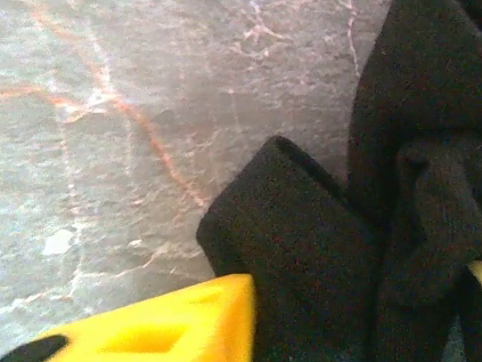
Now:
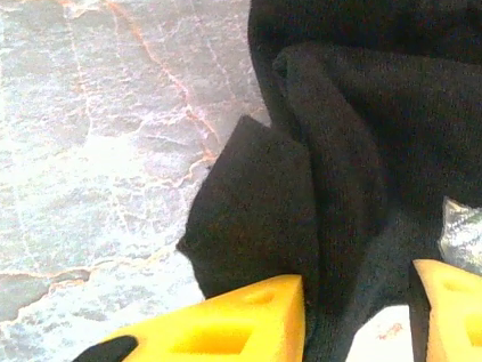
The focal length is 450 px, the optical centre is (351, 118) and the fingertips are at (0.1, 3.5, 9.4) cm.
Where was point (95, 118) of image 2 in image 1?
[88, 249]
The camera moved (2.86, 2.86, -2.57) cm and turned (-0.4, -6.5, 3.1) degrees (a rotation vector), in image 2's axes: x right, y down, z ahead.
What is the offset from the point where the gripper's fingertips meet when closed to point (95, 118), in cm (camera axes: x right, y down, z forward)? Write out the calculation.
Same point in image 1: (88, 249)
Lens distortion: small
Without the rotation = (88, 249) rotated by (0.4, 6.5, -3.1) degrees = (160, 250)
Disparity in y = 250 - 118 = 132 px
Pixels from centre = 250 - 118 = 132 px
Depth = (focal length · move down - pixels from centre · move ahead) / disparity = (450 · 2.86 - 132 · (-2.57)) / 132 = (1287 - (-339.24)) / 132 = 1626.24 / 132 = 12.3 cm
Right of the camera = (x - centre x) · depth / focal length = (95 - 351) · 12.3 / 450 = -7.0 cm
Down from the camera = (y - centre y) · depth / focal length = (118 - 118) · 12.3 / 450 = 0.0 cm
Offset = (right, down, depth) - fingertips = (-7.0, 0.0, 12.3) - (0.1, 3.5, 9.4) = (-7.1, -3.5, 2.9) cm
If I closed now, would that point be between the fingertips? no
